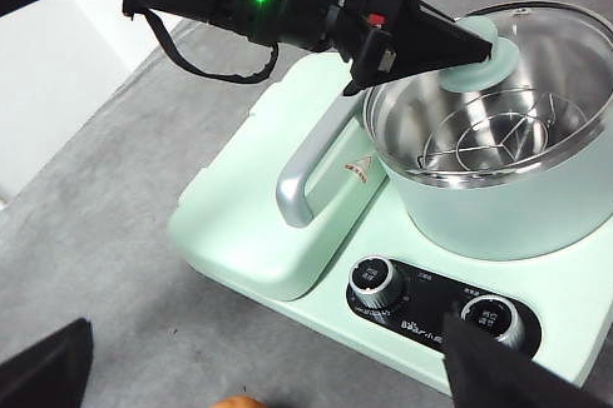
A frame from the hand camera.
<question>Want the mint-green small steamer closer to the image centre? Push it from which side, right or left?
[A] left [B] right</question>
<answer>[B] right</answer>
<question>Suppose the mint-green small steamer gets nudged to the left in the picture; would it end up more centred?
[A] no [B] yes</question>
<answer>[B] yes</answer>
